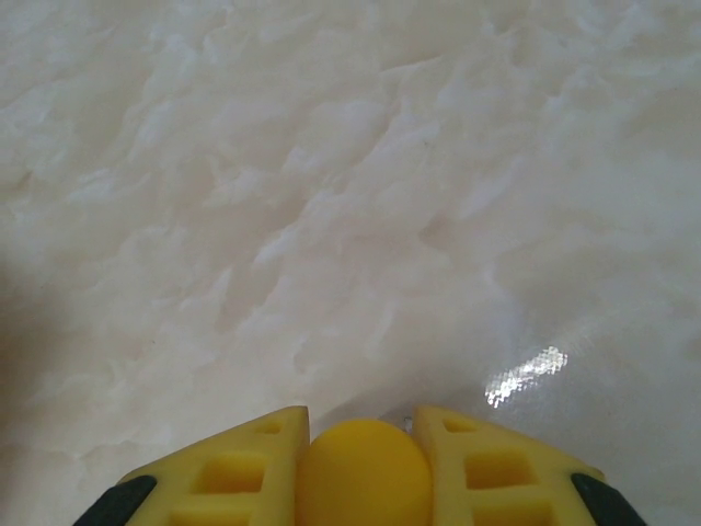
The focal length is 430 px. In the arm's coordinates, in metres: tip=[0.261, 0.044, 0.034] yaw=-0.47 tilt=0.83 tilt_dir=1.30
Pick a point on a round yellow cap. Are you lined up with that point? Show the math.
Round yellow cap: pixel (362, 477)
Going straight down, the gripper lands at: (353, 430)
Gap right in the image ~ 0.006 m
Gap up in the image ~ -0.007 m
Image right, in the arm's axes = (cos(yaw), sin(yaw)) = (cos(-0.47), sin(-0.47)) = (0.892, -0.453)
Image up, in the arm's axes = (-sin(yaw), cos(yaw)) = (0.453, 0.892)
Move = gap right * image right + gap up * image up = 0.006 * (0.892, -0.453) + (-0.007) * (0.453, 0.892) = (0.002, -0.009) m
Target = tip + move = (0.261, 0.044) + (0.002, -0.009) = (0.263, 0.035) m
Distance to move = sqrt(0.002**2 + (-0.009)**2) = 0.009 m
Lined up (within 0.02 m)? 0.009 < 0.02, so yes
